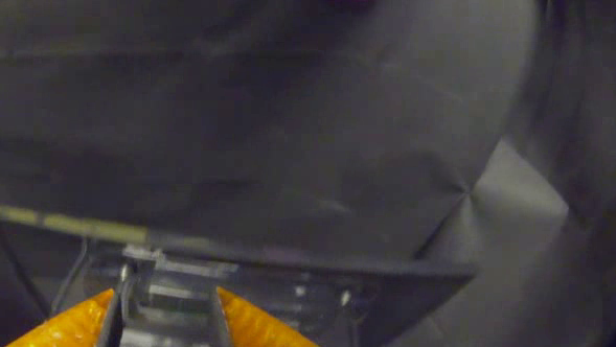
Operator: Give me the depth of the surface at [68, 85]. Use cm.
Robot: 45.1
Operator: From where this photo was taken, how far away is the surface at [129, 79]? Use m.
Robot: 0.481
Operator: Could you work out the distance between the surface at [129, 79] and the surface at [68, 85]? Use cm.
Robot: 11.5
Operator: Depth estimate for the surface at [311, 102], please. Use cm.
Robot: 59.6
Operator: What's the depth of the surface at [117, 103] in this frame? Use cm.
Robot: 51.1
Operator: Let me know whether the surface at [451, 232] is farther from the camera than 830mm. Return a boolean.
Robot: false
